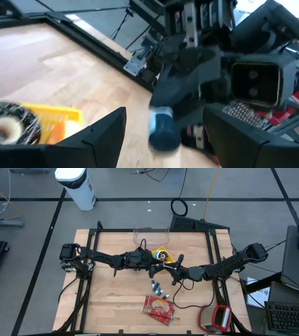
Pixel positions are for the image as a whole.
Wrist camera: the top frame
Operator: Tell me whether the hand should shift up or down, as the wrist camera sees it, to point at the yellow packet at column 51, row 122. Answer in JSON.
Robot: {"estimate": "down"}
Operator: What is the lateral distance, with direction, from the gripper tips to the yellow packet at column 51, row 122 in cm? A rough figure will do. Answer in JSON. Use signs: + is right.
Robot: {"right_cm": -16}
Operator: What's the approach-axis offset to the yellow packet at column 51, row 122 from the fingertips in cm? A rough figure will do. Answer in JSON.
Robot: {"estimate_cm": 10}
